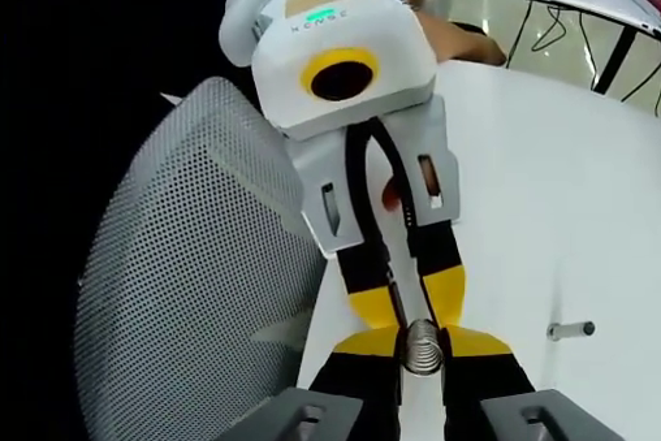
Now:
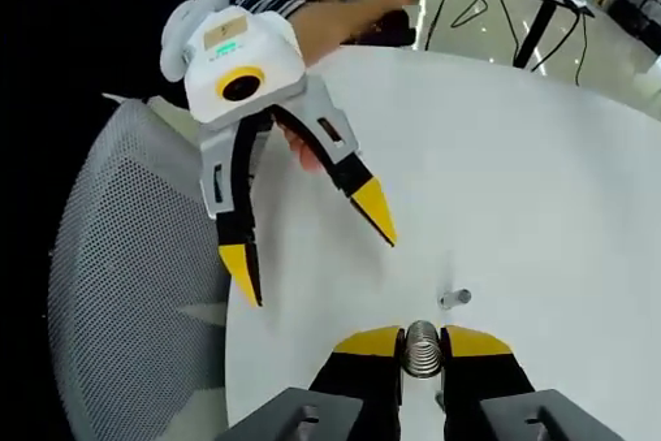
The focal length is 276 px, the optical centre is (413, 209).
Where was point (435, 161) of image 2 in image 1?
[545, 187]
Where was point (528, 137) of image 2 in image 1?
[625, 168]
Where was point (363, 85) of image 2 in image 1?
[468, 100]
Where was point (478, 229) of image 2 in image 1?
[585, 260]
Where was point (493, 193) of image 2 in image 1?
[598, 223]
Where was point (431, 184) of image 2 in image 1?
[543, 210]
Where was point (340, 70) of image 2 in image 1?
[441, 83]
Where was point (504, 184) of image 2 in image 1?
[607, 215]
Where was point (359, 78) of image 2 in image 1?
[463, 93]
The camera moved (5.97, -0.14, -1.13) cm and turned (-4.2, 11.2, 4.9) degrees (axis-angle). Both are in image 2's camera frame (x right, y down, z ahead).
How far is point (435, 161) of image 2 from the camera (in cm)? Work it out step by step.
In image 1: (545, 187)
Lens distortion: too large to triangulate
Depth by eye ≈ 30.4 cm
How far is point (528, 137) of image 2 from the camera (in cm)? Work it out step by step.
In image 1: (625, 168)
Lens distortion: too large to triangulate
Depth by eye ≈ 33.8 cm
